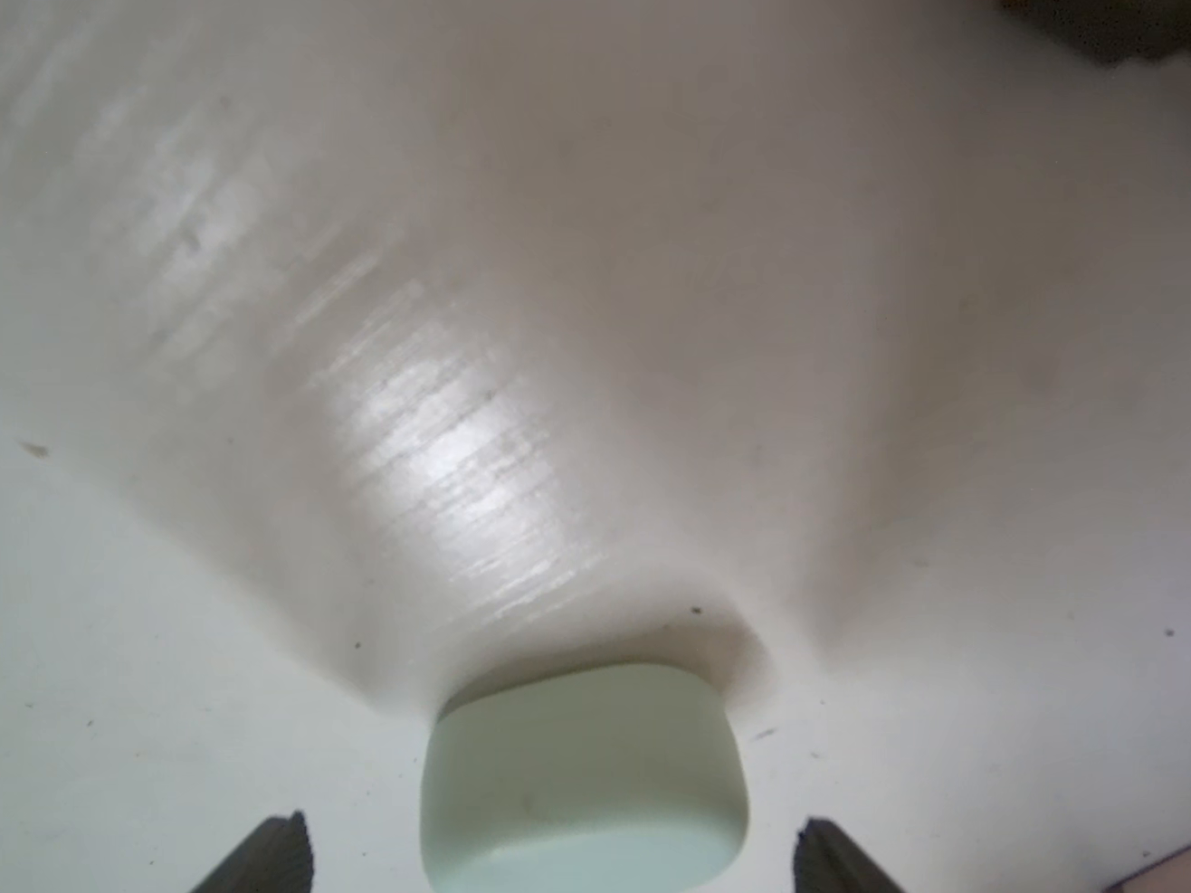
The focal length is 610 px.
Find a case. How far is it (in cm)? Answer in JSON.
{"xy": [583, 793], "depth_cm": 9.4}
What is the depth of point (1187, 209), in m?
0.067
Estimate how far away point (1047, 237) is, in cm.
6.7
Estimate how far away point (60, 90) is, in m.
0.053
